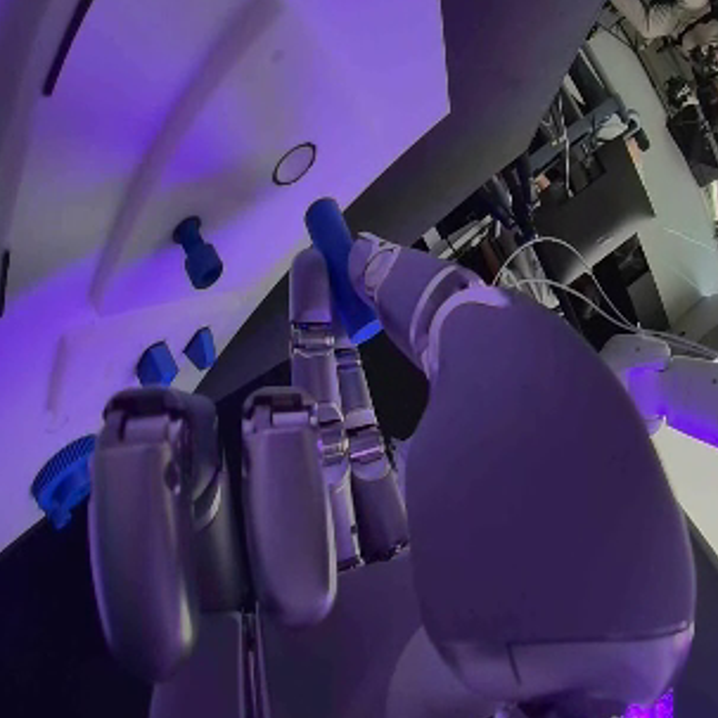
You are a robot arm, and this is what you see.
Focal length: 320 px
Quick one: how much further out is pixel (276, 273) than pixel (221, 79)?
15.6 centimeters
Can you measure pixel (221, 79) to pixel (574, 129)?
144.5 centimeters
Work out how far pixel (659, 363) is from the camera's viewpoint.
29.5 centimeters
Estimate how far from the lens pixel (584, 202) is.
109.6 centimeters
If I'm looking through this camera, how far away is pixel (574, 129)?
97.8 centimeters
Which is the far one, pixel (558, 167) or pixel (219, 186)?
pixel (558, 167)
